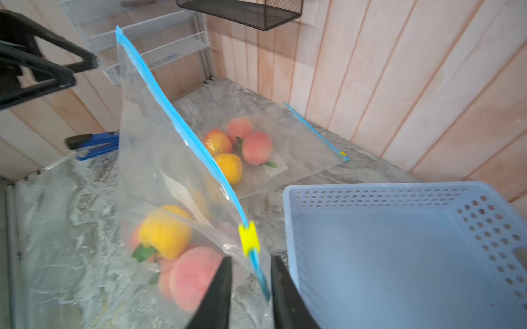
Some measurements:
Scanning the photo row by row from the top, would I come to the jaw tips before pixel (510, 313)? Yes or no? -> Yes.
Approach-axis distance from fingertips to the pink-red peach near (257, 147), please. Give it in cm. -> Approx. 34.2 centimetres.
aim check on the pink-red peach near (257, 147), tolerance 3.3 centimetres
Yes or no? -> No
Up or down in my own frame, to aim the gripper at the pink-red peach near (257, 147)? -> Down.
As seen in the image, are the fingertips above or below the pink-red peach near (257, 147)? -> Below.
